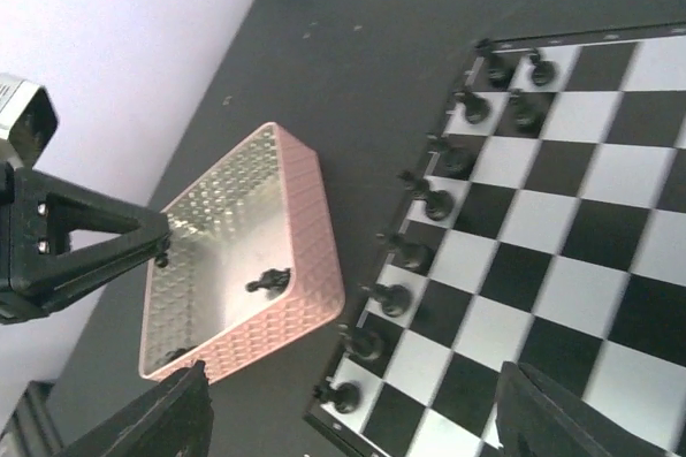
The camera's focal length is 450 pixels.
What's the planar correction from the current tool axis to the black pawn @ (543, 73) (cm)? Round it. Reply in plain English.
Getting the TCP in line with the black pawn @ (543, 73) takes 11 centimetres right and 4 centimetres up.

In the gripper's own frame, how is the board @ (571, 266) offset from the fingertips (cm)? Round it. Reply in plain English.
The hand-frame displacement from the fingertips to the board @ (571, 266) is 10 centimetres right, 4 centimetres down and 11 centimetres forward.

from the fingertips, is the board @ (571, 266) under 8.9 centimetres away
no

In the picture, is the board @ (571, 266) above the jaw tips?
Yes.

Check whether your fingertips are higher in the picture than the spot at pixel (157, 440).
Yes.

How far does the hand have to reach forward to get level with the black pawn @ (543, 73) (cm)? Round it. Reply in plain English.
To be level with the black pawn @ (543, 73), the gripper must still advance 20 centimetres.

